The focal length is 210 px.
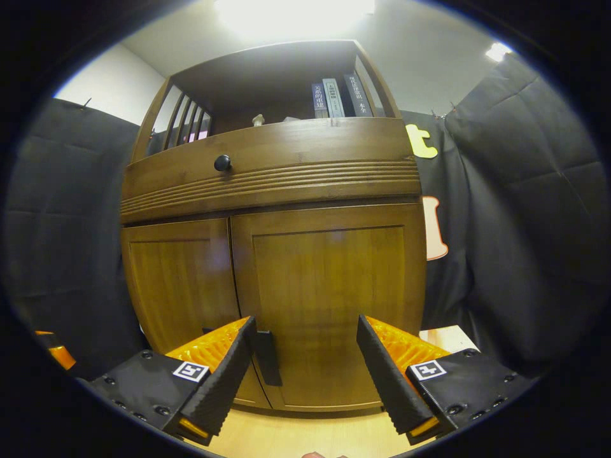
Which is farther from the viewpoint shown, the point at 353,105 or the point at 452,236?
the point at 452,236

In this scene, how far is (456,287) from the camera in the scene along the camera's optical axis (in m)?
0.771

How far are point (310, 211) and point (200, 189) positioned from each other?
0.569ft

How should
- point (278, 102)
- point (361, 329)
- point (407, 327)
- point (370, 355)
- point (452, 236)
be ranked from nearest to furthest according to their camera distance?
1. point (370, 355)
2. point (361, 329)
3. point (407, 327)
4. point (278, 102)
5. point (452, 236)

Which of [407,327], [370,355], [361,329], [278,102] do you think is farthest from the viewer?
[278,102]

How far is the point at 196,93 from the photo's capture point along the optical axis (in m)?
0.498

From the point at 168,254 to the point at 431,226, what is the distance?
37.55 inches

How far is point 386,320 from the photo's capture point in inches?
9.90

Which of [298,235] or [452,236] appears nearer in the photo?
[298,235]

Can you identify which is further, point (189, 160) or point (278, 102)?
point (278, 102)

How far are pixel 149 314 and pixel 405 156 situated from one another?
55.8 cm

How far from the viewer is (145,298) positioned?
285 mm

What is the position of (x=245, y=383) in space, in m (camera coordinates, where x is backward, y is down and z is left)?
(-0.277, 0.345, 0.119)

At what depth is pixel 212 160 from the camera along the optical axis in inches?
10.97

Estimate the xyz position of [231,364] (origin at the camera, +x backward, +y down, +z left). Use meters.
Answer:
(-0.083, 0.083, 0.041)

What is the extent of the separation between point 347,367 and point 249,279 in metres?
0.232

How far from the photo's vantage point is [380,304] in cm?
25.2

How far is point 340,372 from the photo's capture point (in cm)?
25.8

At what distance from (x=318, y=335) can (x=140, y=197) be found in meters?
0.406

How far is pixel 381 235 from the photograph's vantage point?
0.831 ft

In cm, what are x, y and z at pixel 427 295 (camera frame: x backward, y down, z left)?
(-80.8, 36.0, -58.7)

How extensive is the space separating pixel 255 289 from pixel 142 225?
0.253m

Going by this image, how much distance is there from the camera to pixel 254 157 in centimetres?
27.3
